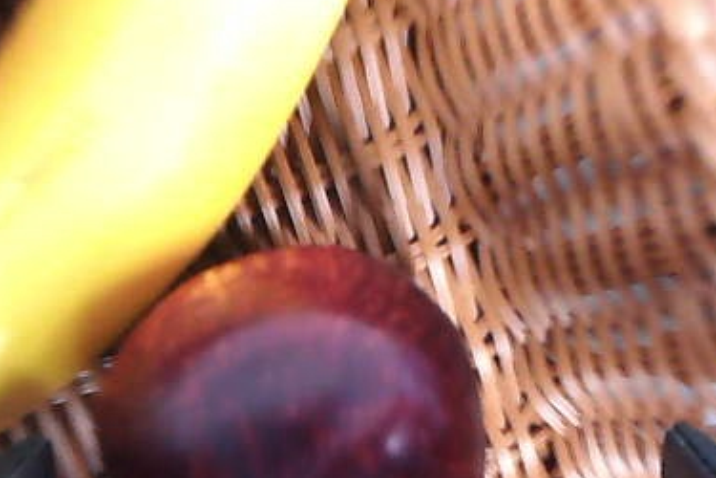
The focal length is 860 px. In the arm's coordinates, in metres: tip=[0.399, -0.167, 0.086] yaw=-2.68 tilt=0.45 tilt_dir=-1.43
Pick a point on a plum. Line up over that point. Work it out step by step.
Plum: pixel (293, 456)
Where the gripper would land: (368, 454)
Offset right in the image ≈ -0.012 m
Offset up in the image ≈ 0.001 m
Image right, in the arm's axes = (cos(yaw), sin(yaw)) = (cos(-2.68), sin(-2.68)) = (-0.895, -0.445)
Image up, in the arm's axes = (-sin(yaw), cos(yaw)) = (0.445, -0.895)
Move = offset right × image right + offset up × image up = -0.012 × (-0.895, -0.445) + 0.001 × (0.445, -0.895) = (0.011, 0.004) m
Target = tip + move = (0.399, -0.167) + (0.011, 0.004) = (0.410, -0.163) m
Distance to move = √(0.011² + 0.004²) = 0.012 m
Lined up to begin with (within 0.02 m)? 0.012 < 0.02, so yes
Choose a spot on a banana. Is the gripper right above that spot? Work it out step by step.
Banana: pixel (83, 169)
Where the gripper would land: (368, 454)
Offset right in the image ≈ -0.039 m
Offset up in the image ≈ 0.040 m
Image right, in the arm's axes = (cos(yaw), sin(yaw)) = (cos(-2.68), sin(-2.68)) = (-0.895, -0.445)
Image up, in the arm's axes = (-sin(yaw), cos(yaw)) = (0.445, -0.895)
Move = offset right × image right + offset up × image up = -0.039 × (-0.895, -0.445) + 0.040 × (0.445, -0.895) = (0.053, -0.018) m
Target = tip + move = (0.399, -0.167) + (0.053, -0.018) = (0.452, -0.185) m
Distance to move = √(0.053² + (-0.018)²) = 0.056 m
Lined up (within 0.02 m)? 0.056 ≥ 0.02, so no
